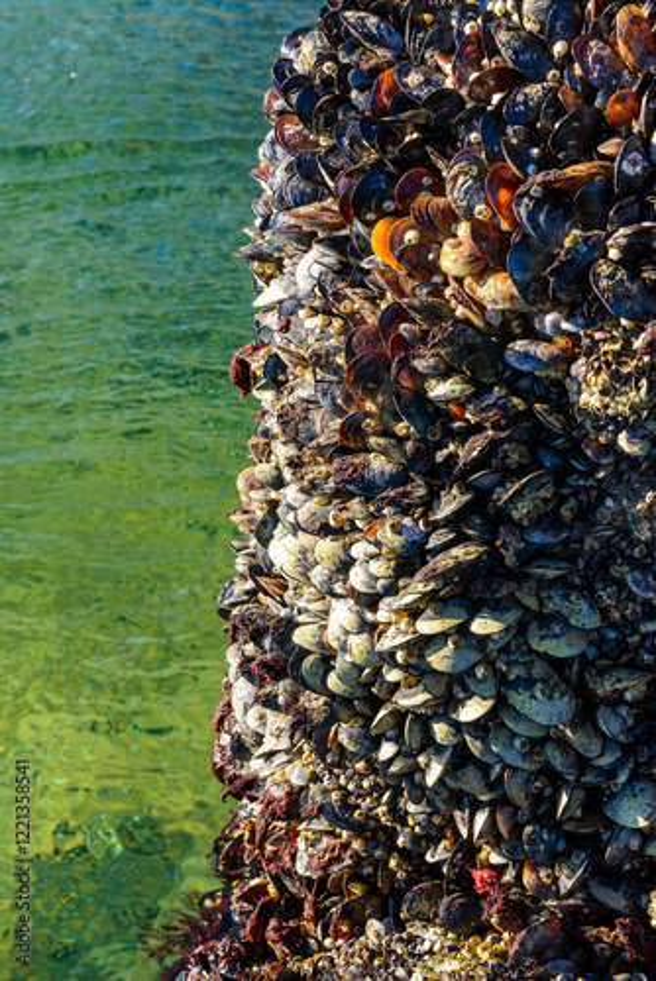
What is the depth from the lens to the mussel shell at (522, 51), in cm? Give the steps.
Edge pixels: (492, 26), (552, 72)
Physical span across the line of sight ≈ 4.8 cm
Span in the image = √((552 - 492)² + (72 - 26)²) = 76 px
Focal length ≈ 1940 px
Distance from the camera = focal length · physical span / span in the image = 1940 · 4.8 / 76 = 122.5 cm
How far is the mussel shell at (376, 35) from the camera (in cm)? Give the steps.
Edge pixels: (346, 10), (400, 54)
Physical span across the line of sight ≈ 4.9 cm
Span in the image = √((400 - 346)² + (54 - 10)²) = 70 px
Distance from the camera = focal length · physical span / span in the image = 1940 · 4.9 / 70 = 135.8 cm
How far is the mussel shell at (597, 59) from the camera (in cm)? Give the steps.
Edge pixels: (582, 35), (614, 90)
Physical span across the line of sight ≈ 4.0 cm
Span in the image = √((614 - 582)² + (90 - 35)²) = 64 px
Distance from the camera = focal length · physical span / span in the image = 1940 · 4.0 / 64 = 121.2 cm
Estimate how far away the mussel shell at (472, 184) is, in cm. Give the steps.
Edge pixels: (462, 149), (471, 219)
Physical span across the line of sight ≈ 4.7 cm
Span in the image = √((471 - 462)² + (219 - 149)²) = 71 px
Distance from the camera = focal length · physical span / span in the image = 1940 · 4.7 / 71 = 128.4 cm
